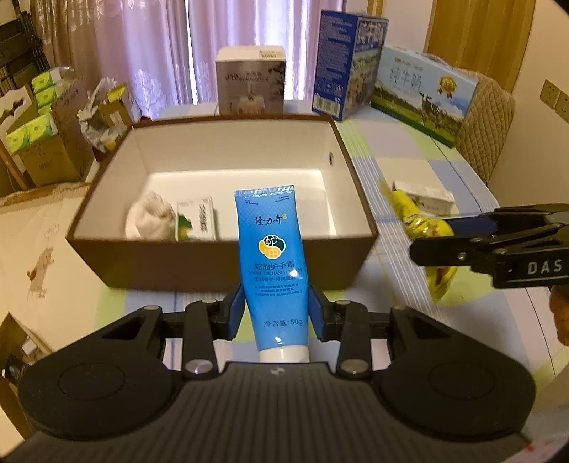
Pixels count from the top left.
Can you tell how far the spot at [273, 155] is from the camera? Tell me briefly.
Around 453 millimeters.
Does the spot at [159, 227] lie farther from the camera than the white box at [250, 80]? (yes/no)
no
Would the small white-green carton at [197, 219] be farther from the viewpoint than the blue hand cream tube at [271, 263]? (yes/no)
yes
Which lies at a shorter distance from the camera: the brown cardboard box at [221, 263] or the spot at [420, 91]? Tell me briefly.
The brown cardboard box at [221, 263].
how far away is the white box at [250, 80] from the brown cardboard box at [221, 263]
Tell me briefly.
Best guess: 364 millimeters.
